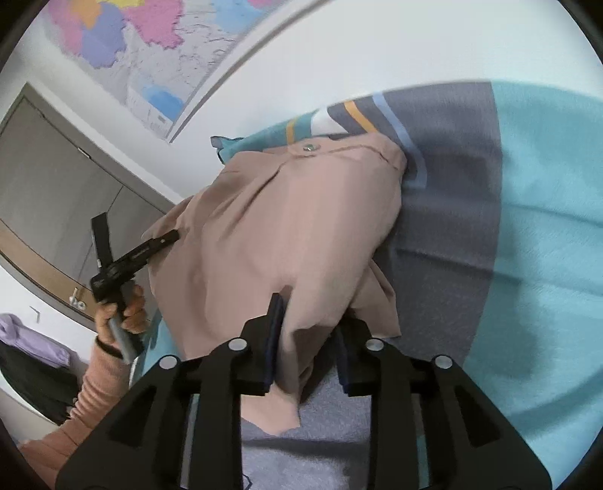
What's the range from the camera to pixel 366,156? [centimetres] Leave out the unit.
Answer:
14.9
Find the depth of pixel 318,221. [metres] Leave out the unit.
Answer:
0.123
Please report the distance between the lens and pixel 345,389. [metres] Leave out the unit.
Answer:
0.065
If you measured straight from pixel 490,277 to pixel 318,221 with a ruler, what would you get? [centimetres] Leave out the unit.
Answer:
10.0
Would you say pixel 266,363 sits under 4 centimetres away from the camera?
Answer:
no
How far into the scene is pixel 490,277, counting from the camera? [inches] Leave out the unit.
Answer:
3.6
